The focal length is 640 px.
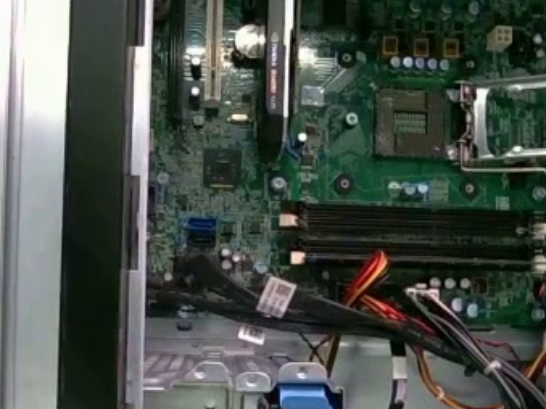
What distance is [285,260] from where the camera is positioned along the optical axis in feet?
1.21

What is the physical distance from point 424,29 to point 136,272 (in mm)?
260

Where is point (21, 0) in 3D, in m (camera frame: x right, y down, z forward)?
(-0.151, -0.121, 0.394)

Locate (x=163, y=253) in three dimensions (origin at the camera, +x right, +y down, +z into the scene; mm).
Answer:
(-62, 28, 360)

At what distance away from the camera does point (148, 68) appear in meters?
0.23

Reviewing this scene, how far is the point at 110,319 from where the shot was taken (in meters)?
0.20

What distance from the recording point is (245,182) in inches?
14.66

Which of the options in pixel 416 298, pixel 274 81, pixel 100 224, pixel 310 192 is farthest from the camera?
pixel 310 192

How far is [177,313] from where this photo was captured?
1.162ft

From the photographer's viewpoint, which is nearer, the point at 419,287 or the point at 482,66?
the point at 419,287

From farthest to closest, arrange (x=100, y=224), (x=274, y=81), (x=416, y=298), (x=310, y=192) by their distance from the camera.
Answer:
(x=310, y=192), (x=416, y=298), (x=274, y=81), (x=100, y=224)

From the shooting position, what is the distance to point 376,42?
0.39 m

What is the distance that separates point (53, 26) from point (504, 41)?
0.27 m

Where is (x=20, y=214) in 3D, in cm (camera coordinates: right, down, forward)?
(-14.9, 0.6, 37.4)

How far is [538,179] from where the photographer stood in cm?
38.9

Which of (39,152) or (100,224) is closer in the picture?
(100,224)

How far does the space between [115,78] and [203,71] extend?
163 mm

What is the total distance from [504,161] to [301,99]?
125 mm

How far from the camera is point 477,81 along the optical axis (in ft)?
1.26

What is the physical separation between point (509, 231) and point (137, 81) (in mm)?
248

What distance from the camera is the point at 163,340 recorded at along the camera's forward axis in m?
0.36

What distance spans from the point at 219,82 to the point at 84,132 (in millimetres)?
164

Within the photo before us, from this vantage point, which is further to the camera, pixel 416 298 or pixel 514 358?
pixel 514 358
